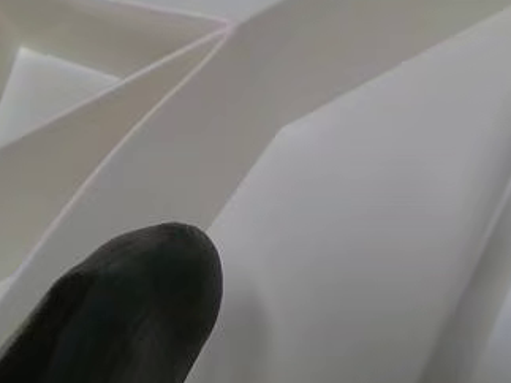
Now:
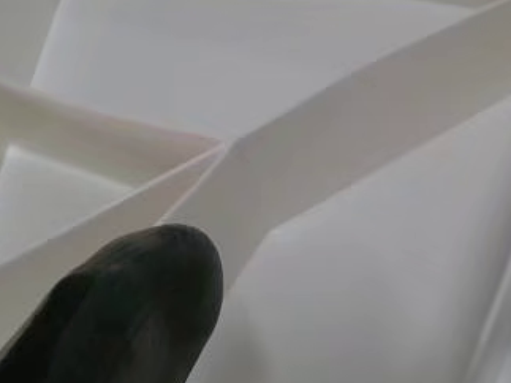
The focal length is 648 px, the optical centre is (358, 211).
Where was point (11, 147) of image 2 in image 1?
[22, 49]
